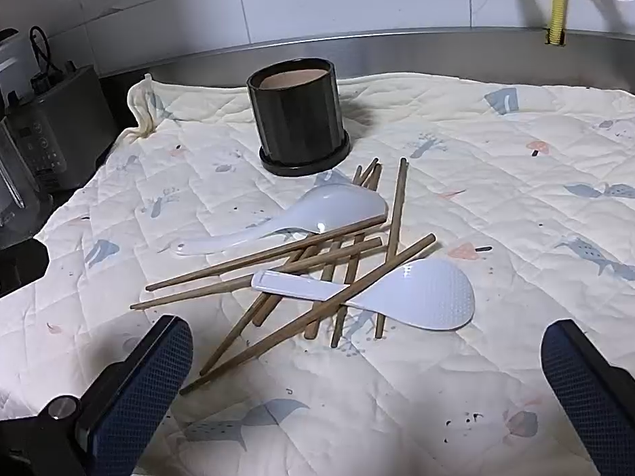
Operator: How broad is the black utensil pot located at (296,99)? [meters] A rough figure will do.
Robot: 0.10 meters
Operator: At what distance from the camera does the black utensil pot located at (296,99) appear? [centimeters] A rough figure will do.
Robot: 43 centimeters
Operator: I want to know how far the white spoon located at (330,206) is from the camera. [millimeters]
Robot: 408 millimeters
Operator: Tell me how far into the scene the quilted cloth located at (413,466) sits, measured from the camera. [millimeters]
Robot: 208 millimeters
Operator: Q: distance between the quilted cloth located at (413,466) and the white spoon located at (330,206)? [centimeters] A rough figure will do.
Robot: 26 centimeters
